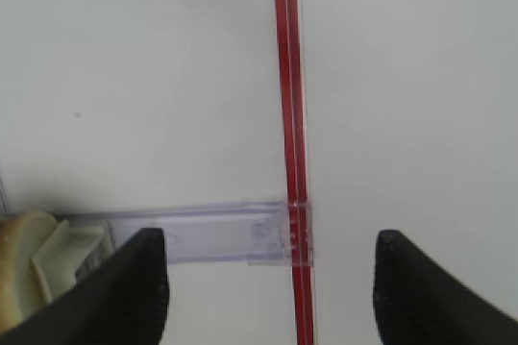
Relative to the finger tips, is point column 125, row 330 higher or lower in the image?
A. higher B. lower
B. lower
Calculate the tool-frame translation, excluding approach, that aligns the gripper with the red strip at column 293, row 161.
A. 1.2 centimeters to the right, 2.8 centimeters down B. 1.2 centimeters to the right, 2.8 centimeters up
A. 1.2 centimeters to the right, 2.8 centimeters down
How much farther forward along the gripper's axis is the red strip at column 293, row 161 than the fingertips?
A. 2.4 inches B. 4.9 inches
B. 4.9 inches
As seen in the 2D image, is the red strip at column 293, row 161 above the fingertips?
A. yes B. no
A. yes
